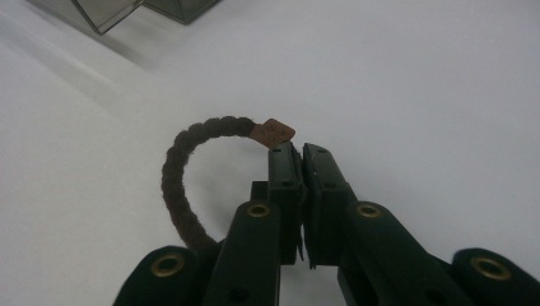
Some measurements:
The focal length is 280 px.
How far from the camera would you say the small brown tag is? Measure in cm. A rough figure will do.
11 centimetres.
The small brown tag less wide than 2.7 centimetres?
Yep.
